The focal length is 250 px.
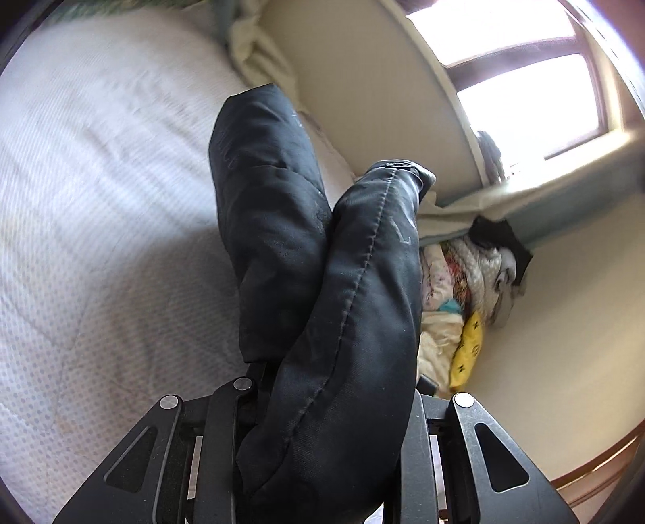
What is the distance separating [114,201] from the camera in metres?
0.170

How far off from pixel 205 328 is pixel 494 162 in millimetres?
1174

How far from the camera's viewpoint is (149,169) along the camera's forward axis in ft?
0.703

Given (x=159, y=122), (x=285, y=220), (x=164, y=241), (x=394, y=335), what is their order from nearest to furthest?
(x=394, y=335)
(x=285, y=220)
(x=164, y=241)
(x=159, y=122)

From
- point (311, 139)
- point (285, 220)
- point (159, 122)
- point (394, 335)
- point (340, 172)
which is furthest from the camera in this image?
point (340, 172)

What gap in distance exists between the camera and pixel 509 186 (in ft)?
2.534

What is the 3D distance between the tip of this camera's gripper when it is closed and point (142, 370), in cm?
14.1

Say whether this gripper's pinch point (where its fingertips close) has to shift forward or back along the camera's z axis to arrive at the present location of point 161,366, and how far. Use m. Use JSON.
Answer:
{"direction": "forward", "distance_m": 0.032}

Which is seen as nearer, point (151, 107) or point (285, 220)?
point (285, 220)

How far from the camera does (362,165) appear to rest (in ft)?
3.000

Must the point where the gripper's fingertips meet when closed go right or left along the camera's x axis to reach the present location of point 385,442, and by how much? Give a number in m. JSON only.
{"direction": "right", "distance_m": 0.019}

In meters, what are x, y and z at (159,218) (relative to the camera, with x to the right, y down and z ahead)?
(-0.158, -0.057, 0.211)

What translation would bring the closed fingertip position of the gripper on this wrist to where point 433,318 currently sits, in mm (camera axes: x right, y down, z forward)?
(434, 128, 696)

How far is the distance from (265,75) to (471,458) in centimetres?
79.3

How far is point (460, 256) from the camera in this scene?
89.5 centimetres

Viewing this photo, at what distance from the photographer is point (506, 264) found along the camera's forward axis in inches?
30.22

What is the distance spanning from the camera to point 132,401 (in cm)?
13.0

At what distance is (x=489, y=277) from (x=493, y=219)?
255 mm

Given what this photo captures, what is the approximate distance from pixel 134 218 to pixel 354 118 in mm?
831

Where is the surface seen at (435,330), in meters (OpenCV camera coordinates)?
(0.443, 0.208, 0.820)

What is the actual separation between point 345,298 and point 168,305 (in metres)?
0.180

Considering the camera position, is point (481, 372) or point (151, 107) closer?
point (151, 107)

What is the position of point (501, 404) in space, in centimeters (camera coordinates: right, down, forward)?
(85.8, 60.0, 78.2)

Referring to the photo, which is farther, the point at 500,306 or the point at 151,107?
the point at 500,306

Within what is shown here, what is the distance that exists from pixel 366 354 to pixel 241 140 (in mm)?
130

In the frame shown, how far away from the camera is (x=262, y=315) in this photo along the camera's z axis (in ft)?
0.313

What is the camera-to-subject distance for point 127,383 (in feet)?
0.437
